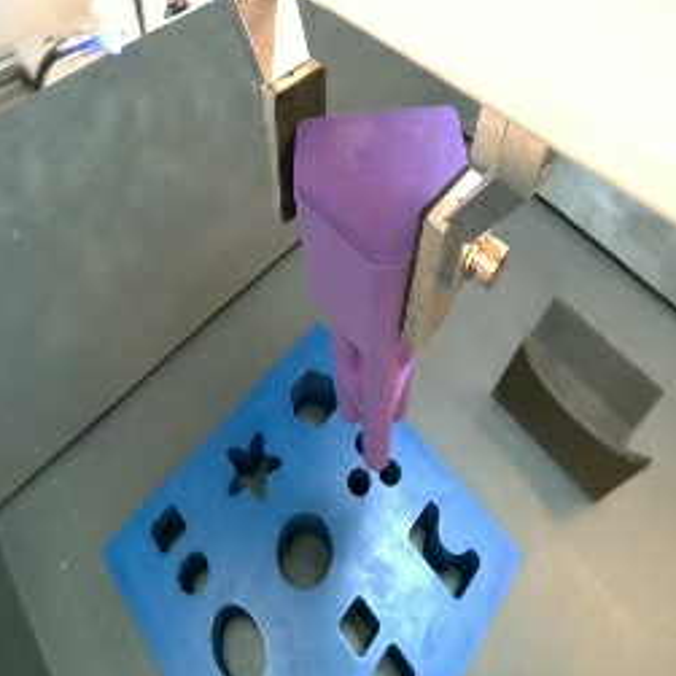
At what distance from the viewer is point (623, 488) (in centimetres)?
40.5

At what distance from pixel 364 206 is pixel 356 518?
0.772ft

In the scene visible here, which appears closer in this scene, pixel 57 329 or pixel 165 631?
pixel 165 631

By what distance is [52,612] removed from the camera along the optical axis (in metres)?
0.330

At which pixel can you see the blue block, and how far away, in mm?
(249, 558), 310 mm

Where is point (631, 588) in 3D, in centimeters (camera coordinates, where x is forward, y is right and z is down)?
(36.8, 25.5, 16.3)

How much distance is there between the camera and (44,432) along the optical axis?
14.46 inches

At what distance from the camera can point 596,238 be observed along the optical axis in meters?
0.540

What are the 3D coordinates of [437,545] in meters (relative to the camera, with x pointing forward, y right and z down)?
(0.334, 0.079, 0.123)

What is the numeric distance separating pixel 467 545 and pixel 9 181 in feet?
1.380

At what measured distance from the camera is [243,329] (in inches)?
17.80

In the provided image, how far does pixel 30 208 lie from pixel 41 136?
0.150ft

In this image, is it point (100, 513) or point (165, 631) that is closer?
point (165, 631)

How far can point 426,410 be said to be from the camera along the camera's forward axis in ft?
1.397

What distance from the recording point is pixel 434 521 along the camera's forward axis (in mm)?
343

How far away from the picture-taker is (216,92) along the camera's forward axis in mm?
423

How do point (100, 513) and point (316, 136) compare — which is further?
point (100, 513)

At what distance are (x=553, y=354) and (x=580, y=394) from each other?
4.0cm
